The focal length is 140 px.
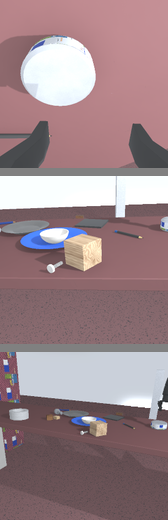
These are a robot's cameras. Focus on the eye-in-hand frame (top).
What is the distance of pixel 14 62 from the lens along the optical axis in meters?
0.180

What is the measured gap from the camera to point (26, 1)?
0.469 feet

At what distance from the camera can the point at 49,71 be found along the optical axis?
15.1 centimetres

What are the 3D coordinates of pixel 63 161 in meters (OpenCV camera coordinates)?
(-0.050, 0.186, 0.338)

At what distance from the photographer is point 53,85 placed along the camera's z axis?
0.162 meters

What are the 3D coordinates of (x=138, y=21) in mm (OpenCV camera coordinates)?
(62, -72, 161)

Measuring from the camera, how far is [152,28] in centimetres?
16.6

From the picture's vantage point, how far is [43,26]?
0.516 feet

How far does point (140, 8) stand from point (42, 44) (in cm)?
11.2

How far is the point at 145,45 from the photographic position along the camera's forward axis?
0.585ft

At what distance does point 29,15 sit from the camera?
150 mm

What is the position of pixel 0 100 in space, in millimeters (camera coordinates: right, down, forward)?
(-128, 24, 215)

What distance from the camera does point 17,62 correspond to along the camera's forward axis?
0.181 m
